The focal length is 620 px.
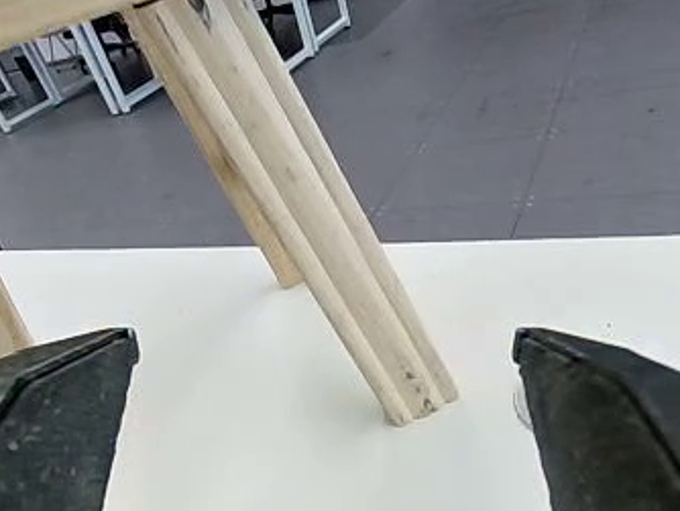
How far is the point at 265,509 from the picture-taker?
0.30 meters

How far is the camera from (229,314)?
46.6 cm

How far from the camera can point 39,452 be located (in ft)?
0.22

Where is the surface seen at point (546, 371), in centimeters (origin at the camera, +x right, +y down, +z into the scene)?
(3.0, 1.7, 8.9)

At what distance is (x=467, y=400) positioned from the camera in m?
0.33

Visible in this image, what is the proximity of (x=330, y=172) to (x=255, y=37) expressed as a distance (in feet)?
0.21

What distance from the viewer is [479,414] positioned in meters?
0.31

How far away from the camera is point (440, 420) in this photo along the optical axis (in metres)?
0.32

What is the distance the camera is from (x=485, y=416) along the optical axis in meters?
0.31

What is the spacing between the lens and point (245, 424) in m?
0.35

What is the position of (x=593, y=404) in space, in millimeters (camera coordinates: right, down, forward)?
(31, 18, 74)

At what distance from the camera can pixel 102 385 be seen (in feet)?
0.29

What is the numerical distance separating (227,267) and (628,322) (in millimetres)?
320

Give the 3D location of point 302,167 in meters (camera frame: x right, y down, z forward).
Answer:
(-0.017, -0.038, 0.273)

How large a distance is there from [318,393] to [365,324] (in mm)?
78
